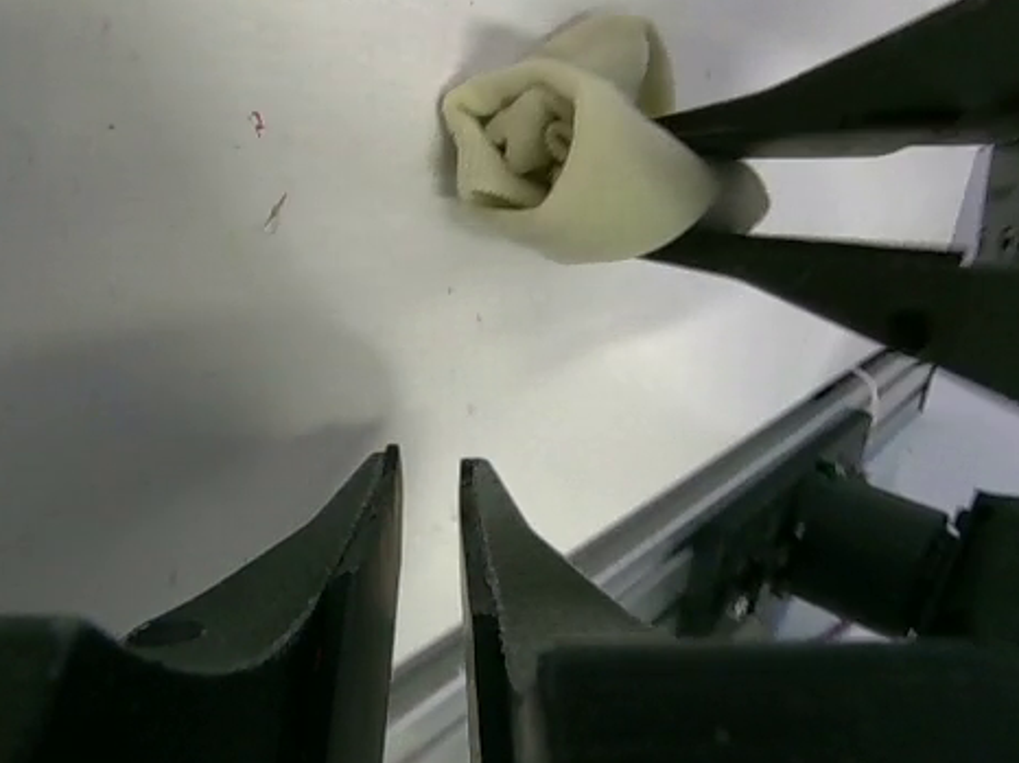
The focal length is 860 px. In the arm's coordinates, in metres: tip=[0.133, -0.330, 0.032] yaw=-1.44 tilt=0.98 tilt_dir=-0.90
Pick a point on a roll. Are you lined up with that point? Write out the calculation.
Roll: at (554, 158)
Spot straight below the gripper: (341, 434)
Offset right in the picture ~ 0.036 m
Offset up in the picture ~ 0.049 m
Picture right, in the arm's axes = (cos(yaw), sin(yaw)) = (cos(-1.44), sin(-1.44)) = (0.130, -0.991)
Picture up, in the arm's axes = (-sin(yaw), cos(yaw)) = (0.991, 0.130)
Move = offset right * picture right + offset up * picture up = 0.036 * (0.130, -0.991) + 0.049 * (0.991, 0.130) = (0.053, -0.029) m
Target = tip + move = (0.133, -0.330) + (0.053, -0.029) = (0.186, -0.359) m
Distance to move = sqrt(0.053**2 + (-0.029)**2) = 0.060 m
Lined up (within 0.02 m)? 0.060 >= 0.02, so no
